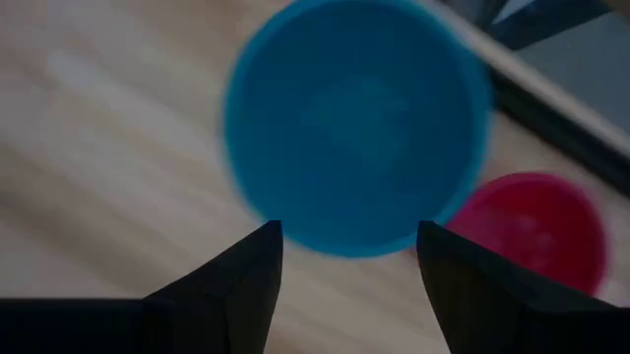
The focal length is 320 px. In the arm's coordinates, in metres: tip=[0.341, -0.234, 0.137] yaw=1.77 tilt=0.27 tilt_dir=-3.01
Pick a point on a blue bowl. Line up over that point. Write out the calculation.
Blue bowl: at (353, 128)
Where the gripper would land: (328, 189)
Gap right in the picture ≈ 0.020 m
Gap up in the picture ≈ 0.044 m
Picture right, in the arm's axes = (cos(yaw), sin(yaw)) = (cos(1.77), sin(1.77)) = (-0.198, 0.980)
Picture up, in the arm's axes = (-sin(yaw), cos(yaw)) = (-0.980, -0.198)
Move = gap right · picture right + gap up · picture up = 0.020 · (-0.198, 0.980) + 0.044 · (-0.980, -0.198) = (-0.047, 0.011) m
Goal = tip + move = (0.341, -0.234) + (-0.047, 0.011) = (0.294, -0.223) m
Distance to move = √((-0.047)² + 0.011²) = 0.048 m
Lined up to begin with (within 0.02 m)? 0.048 ≥ 0.02, so no
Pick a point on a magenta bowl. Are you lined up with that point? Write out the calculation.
Magenta bowl: at (535, 231)
Where the gripper would land: (328, 189)
Gap right in the picture ≈ 0.165 m
Gap up in the picture ≈ -0.035 m
Picture right, in the arm's axes = (cos(yaw), sin(yaw)) = (cos(1.77), sin(1.77)) = (-0.198, 0.980)
Picture up, in the arm's axes = (-sin(yaw), cos(yaw)) = (-0.980, -0.198)
Move = gap right · picture right + gap up · picture up = 0.165 · (-0.198, 0.980) + (-0.035) · (-0.980, -0.198) = (0.002, 0.169) m
Goal = tip + move = (0.341, -0.234) + (0.002, 0.169) = (0.343, -0.065) m
Distance to move = √(0.002² + 0.169²) = 0.169 m
Lined up (within 0.02 m)? 0.169 ≥ 0.02, so no
